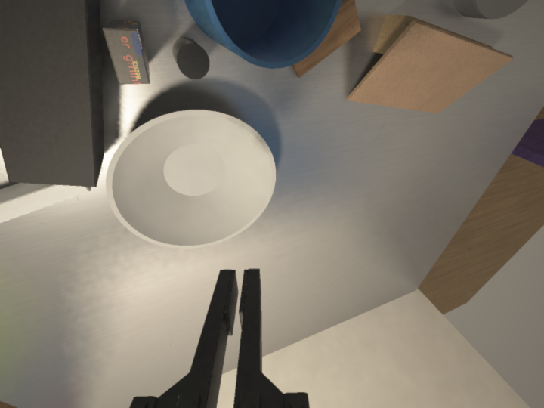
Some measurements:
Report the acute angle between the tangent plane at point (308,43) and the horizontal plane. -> roughly 89°
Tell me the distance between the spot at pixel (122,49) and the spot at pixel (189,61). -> roughly 0.045m
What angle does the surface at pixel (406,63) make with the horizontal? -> roughly 32°
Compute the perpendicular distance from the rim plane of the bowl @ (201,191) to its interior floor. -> roughly 0.036m
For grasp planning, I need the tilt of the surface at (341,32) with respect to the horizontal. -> roughly 0°
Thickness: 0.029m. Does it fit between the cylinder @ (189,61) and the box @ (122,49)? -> nope
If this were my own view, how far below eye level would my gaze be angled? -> roughly 46°
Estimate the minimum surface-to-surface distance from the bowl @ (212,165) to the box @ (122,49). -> roughly 0.025m
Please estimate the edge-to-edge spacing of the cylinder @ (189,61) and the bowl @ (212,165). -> roughly 0.020m
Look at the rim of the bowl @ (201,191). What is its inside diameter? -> roughly 0.136m
